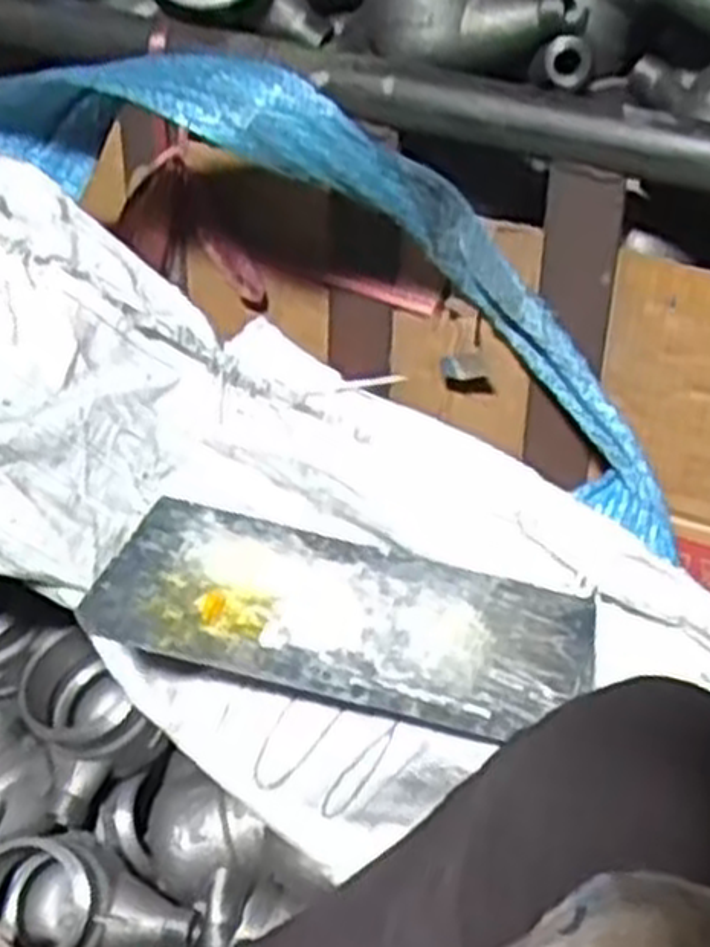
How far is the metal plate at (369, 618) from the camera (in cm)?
56.4
